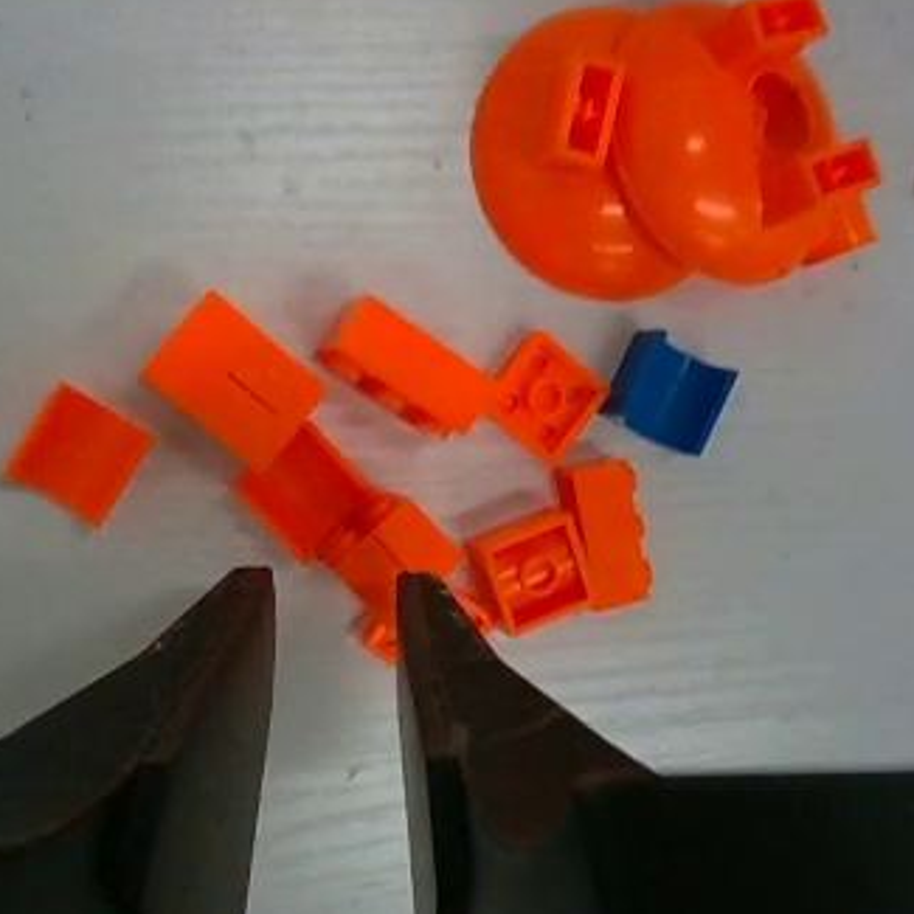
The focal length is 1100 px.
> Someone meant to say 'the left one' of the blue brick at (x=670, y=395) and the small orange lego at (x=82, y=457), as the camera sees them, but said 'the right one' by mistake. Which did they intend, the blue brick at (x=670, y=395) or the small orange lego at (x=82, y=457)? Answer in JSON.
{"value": "the small orange lego"}
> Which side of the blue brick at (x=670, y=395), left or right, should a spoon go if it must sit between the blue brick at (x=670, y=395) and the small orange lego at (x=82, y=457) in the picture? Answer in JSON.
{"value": "left"}
